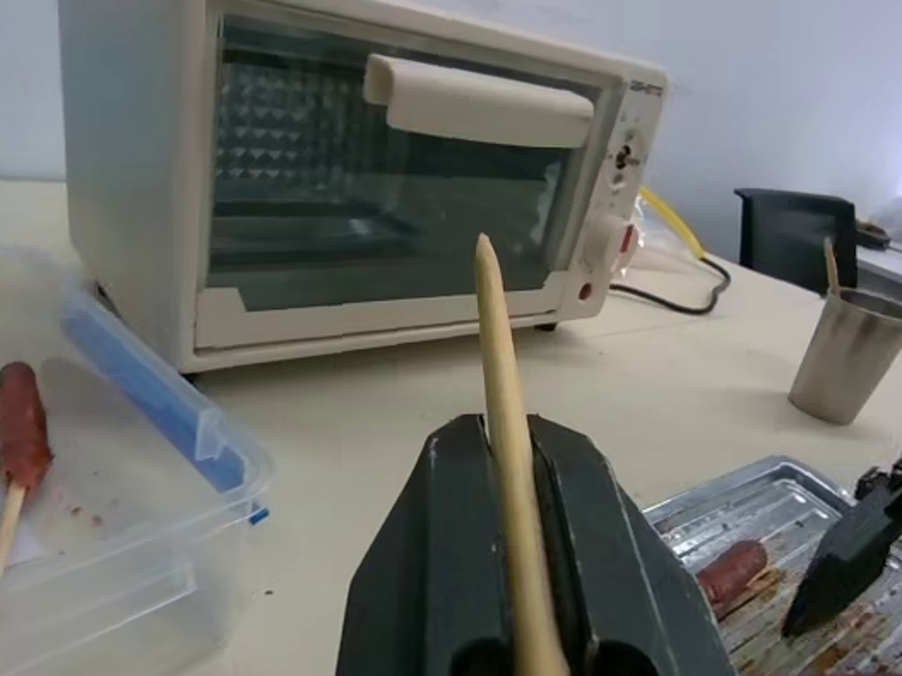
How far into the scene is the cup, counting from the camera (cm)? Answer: 48.4 centimetres from the camera.
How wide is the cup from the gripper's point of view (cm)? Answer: Maybe 5.6 centimetres.
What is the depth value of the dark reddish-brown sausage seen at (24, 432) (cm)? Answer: 26.8 centimetres from the camera.
